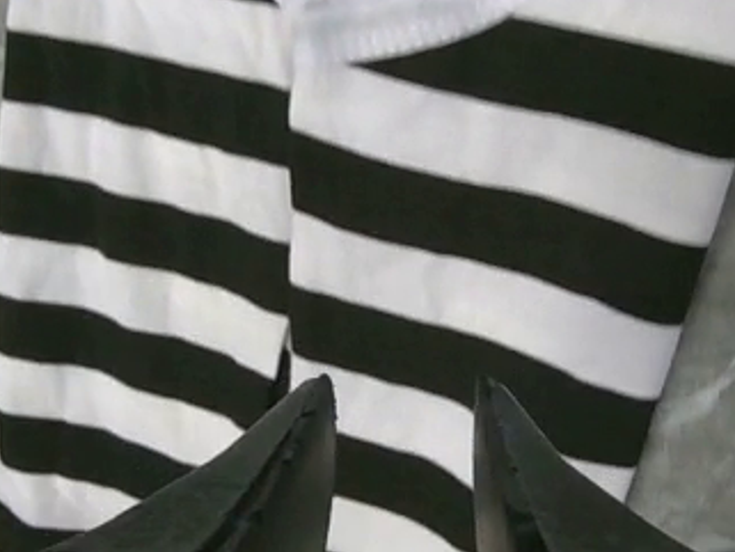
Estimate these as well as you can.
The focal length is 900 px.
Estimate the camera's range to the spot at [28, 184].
272 mm
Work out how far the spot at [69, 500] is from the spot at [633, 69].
218 mm
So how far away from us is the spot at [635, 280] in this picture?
205 mm
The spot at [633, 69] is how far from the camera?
195 mm
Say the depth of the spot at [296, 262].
237 mm
